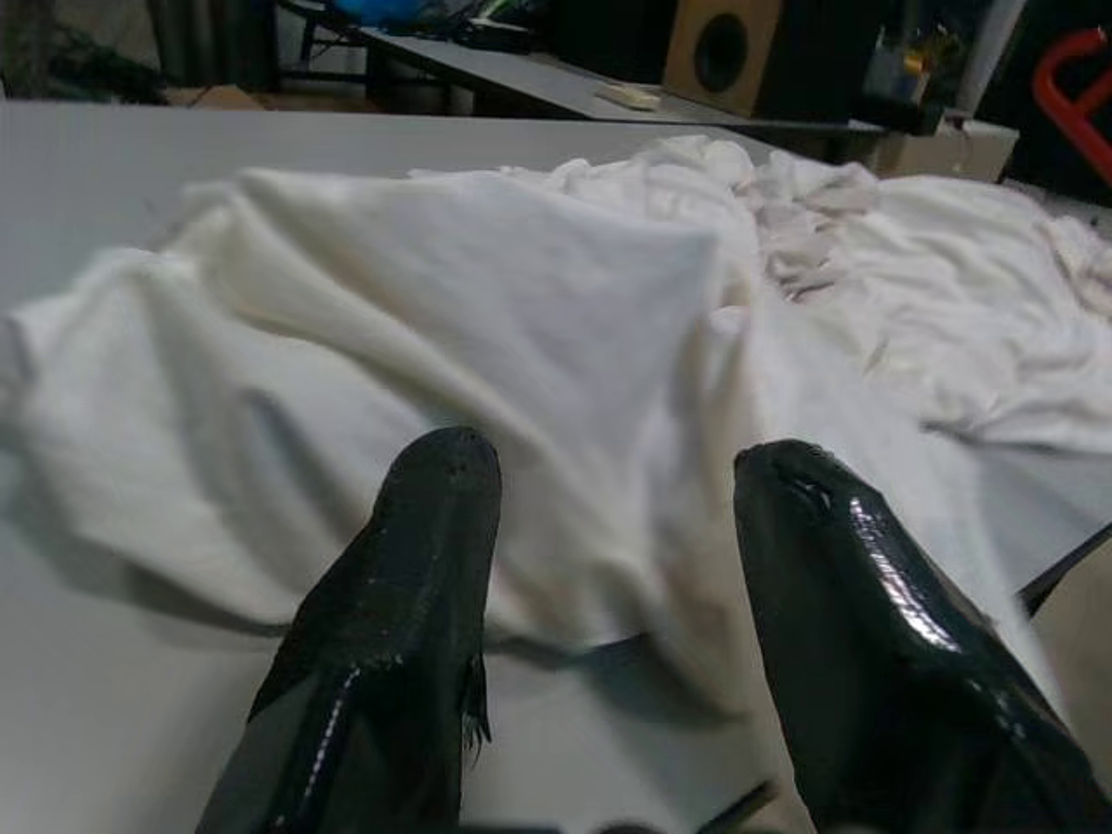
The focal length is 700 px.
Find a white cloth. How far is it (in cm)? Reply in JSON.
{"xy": [218, 398], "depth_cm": 14.2}
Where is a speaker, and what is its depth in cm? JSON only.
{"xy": [761, 59], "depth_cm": 101.5}
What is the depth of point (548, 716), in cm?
16.3
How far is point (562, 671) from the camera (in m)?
0.173
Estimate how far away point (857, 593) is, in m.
0.065
